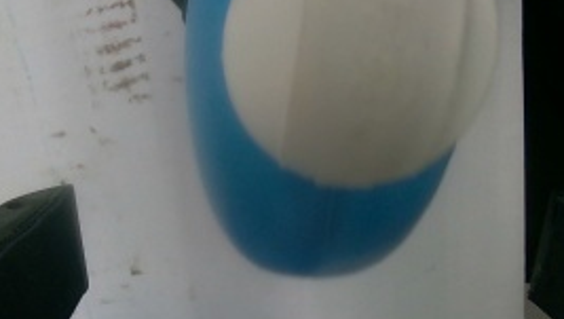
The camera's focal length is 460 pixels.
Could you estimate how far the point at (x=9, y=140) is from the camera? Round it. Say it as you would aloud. twenty-nine centimetres
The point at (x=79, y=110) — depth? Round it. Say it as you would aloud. twenty-nine centimetres
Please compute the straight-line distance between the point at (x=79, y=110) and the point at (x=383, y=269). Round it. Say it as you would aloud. twenty-two centimetres
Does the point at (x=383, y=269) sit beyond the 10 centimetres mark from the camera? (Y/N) Y
